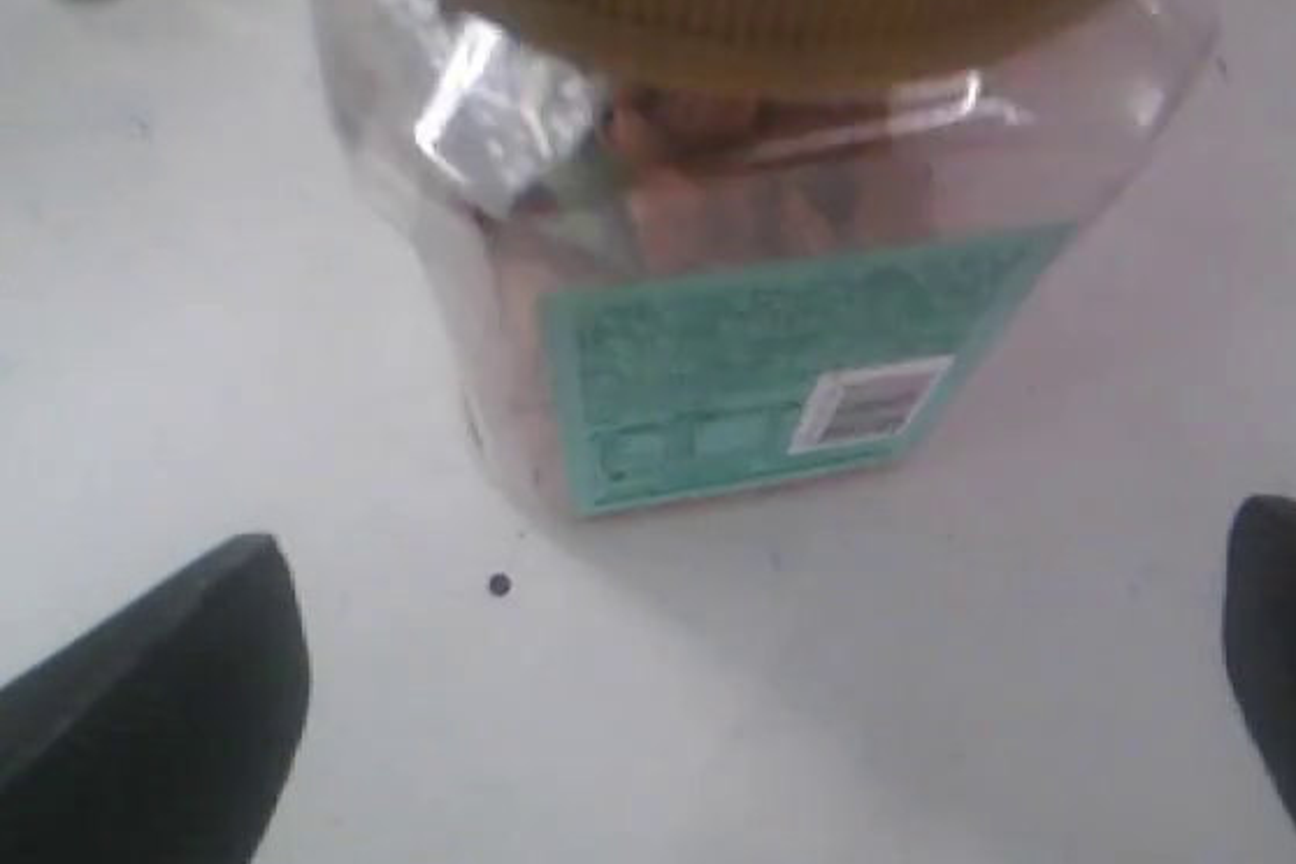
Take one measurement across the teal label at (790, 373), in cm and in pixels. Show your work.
Physical size ~ 6.0 cm
Edge pixels: (555, 406), (988, 347)
Size in pixels = sqrt((988 - 555)**2 + (406 - 347)**2) = 437 px
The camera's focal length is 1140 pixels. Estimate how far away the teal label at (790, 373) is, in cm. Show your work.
Depth = focal length * physical size / size in pixels = 1140 * 6.0 / 437 = 15.7 cm
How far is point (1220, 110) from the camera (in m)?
0.285
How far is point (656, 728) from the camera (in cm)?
20.7
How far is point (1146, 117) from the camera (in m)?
0.281
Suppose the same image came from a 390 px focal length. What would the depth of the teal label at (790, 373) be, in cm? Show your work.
Depth = focal length * physical size / size in pixels = 390 * 6.0 / 437 = 5.4 cm
